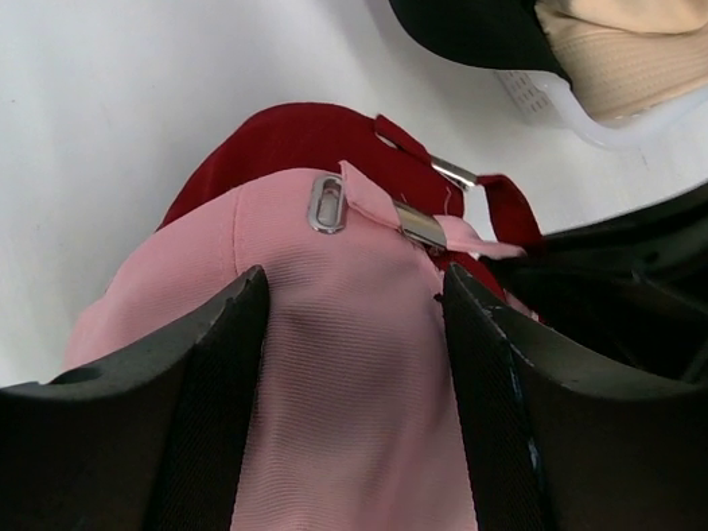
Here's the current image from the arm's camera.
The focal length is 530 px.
**Question:** How far in front of the tool tip does the small shiny metal buckle near (326, 194) sit along the approach axis, ignoring sideways offset?
**Answer:** approx. 0.014 m

**Question:** How far to the left or right of where the gripper is pointing is the small shiny metal buckle near (326, 194)?
**Answer:** 0.006 m to the left

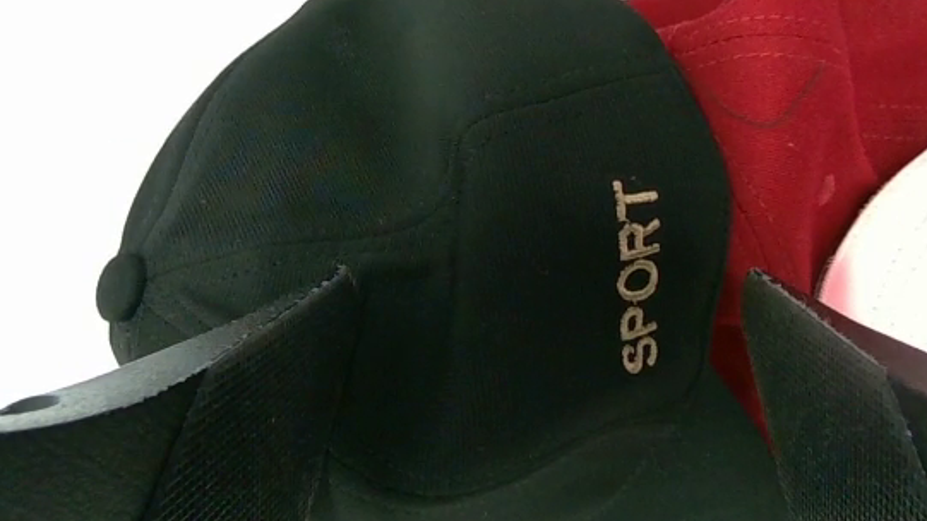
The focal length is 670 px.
**Question:** How far in front of the tool tip does the black hat near (466, 129) sit along the approach axis, ignoring sideways offset?
**Answer:** approx. 0.027 m

**Question:** How far to the left or right of where the gripper is pointing is the black hat near (466, 129)?
**Answer:** 0.017 m to the left

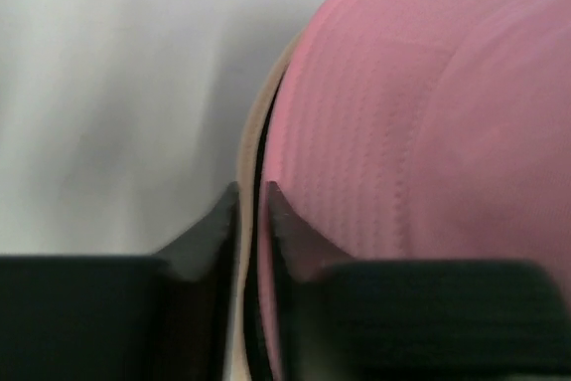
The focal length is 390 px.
**Question:** How far in front of the tool tip does the pink bucket hat sit along the approach axis, ignoring sideways offset?
**Answer:** approx. 0.067 m

**Question:** How far to the left or right of where the gripper is pointing is the pink bucket hat?
**Answer:** 0.085 m to the right

